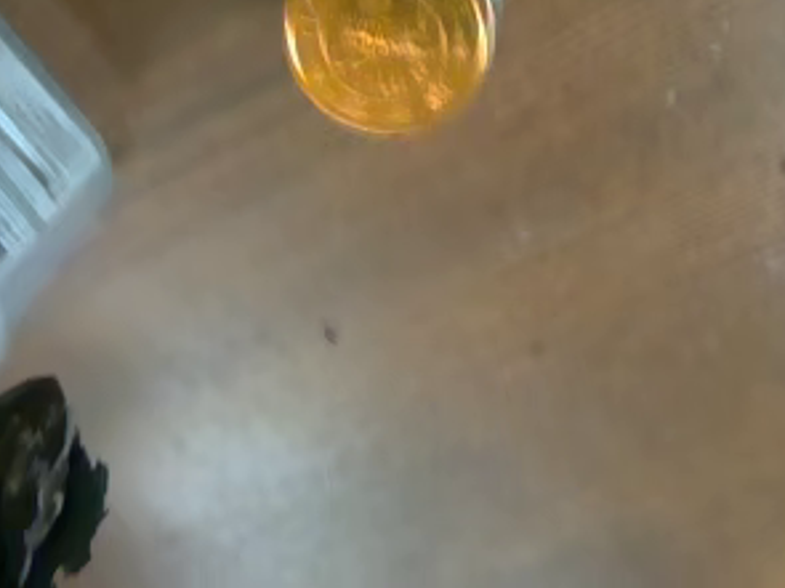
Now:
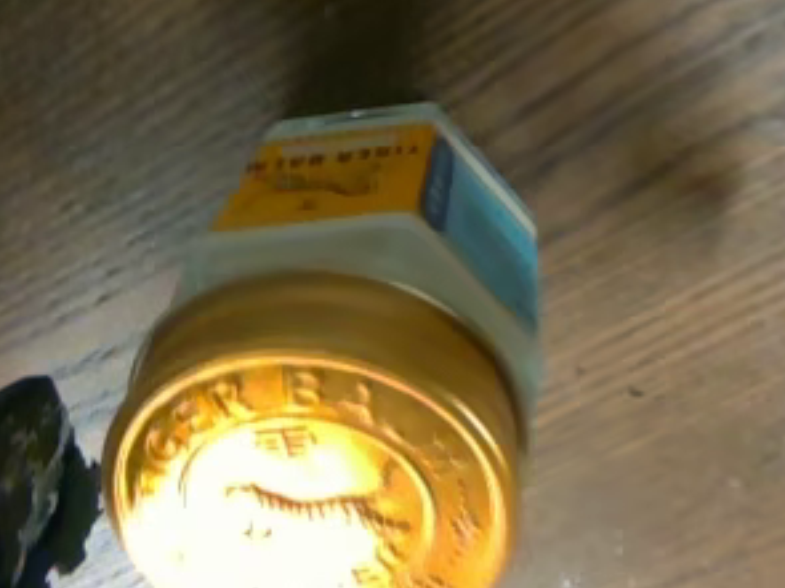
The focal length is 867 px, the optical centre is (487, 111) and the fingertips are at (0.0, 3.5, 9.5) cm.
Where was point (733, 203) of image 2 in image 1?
out of view
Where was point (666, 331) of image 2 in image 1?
[583, 42]
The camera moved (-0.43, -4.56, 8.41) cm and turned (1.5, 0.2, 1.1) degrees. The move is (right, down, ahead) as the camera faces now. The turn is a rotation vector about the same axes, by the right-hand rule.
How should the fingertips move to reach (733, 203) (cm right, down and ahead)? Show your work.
Same point in image 1: out of view, so can't triangulate
Depth ≈ 12.3 cm
Right of the camera = (x − centre x) × depth / focal length = (733 − 487) × 12.3 / 867 = 3.5 cm
Down from the camera = (y − centre y) × depth / focal length = (203 − 111) × 12.3 / 867 = 1.3 cm
From the fingertips = (right, down, depth) − fingertips = (3.5, 1.3, 12.3) − (0.0, 3.5, 9.5) = (3.5, -2.2, 2.8) cm
If I closed now, would that point be between the fingertips? no
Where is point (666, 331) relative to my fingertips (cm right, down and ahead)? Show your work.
Same point in image 1: (583, 42)
Lens distortion: small
Corrected for the turn = (583, 42) rotated by (-1.5, -0.2, -1.1) degrees = (579, 63)
Disparity in y = 63 − 331 = -268 px
Pixels from centre = 63 − 111 = -48 px
Depth = (focal length × move down − pixels from centre × move ahead) / disparity = (867 × (-4.56) − (-48) × 8.41) / (-268) = (-3953.52 − (-403.68)) / (-268) = -3549.84 / (-268) = 13.2 cm
Right of the camera = (x − centre x) × depth / focal length = (666 − 487) × 13.2 / 867 = 2.7 cm
Down from the camera = (y − centre y) × depth / focal length = (331 − 111) × 13.2 / 867 = 3.3 cm
From the fingertips = (right, down, depth) − fingertips = (2.7, 3.3, 13.2) − (0.0, 3.5, 9.5) = (2.7, -0.2, 3.7) cm
If I closed now, would that point be between the fingertips? no
